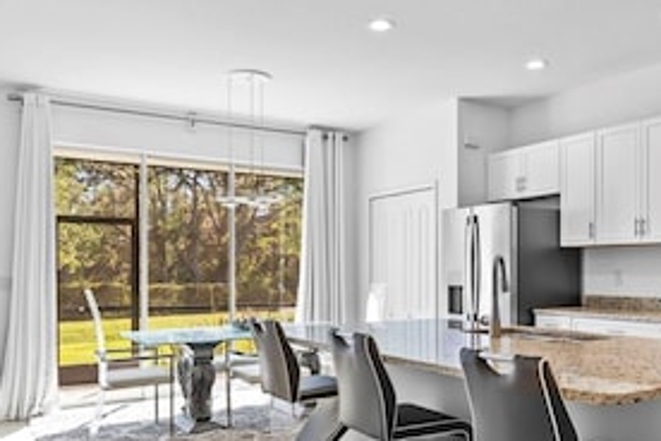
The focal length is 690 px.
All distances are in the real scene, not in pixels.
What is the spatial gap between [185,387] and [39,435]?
1030mm

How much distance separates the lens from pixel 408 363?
2.44m

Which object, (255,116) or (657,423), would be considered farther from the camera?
(255,116)

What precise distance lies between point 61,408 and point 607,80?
5.17 meters

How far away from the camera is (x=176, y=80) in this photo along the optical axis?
5.64 meters

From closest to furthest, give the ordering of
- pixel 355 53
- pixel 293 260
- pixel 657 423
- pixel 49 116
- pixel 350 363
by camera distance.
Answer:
pixel 657 423
pixel 350 363
pixel 355 53
pixel 49 116
pixel 293 260

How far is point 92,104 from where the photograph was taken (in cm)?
634

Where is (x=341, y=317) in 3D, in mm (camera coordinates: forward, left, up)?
(7201, -148, -1038)

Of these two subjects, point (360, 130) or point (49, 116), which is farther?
point (360, 130)

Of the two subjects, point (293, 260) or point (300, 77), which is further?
point (293, 260)

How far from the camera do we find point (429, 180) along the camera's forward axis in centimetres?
629

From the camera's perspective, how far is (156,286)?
21.6 ft

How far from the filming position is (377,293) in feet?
19.9

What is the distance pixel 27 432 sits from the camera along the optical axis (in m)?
5.27

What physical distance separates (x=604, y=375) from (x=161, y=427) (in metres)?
3.98

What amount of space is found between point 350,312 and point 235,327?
2.34m

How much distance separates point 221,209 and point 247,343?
5.52 feet

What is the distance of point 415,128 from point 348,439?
11.9ft

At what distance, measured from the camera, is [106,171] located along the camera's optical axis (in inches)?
260

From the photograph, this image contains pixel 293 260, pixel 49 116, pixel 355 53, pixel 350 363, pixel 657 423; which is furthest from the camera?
pixel 293 260

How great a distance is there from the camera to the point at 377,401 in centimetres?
249

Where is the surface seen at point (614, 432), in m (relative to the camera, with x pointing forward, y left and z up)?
(2.06, -0.92, -0.68)

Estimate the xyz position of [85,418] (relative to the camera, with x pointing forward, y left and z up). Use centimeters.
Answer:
(558, 187, -156)
